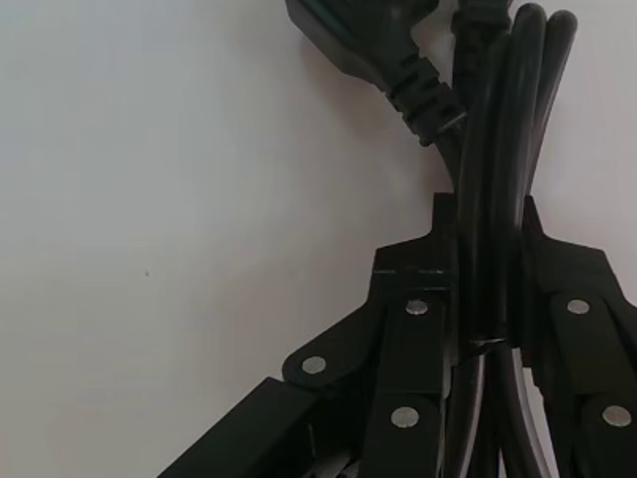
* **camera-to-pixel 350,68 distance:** 16.1 cm.
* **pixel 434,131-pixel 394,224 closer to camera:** Pixel 434,131.
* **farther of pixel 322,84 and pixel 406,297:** Pixel 322,84.
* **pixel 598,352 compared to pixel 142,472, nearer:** Pixel 598,352.
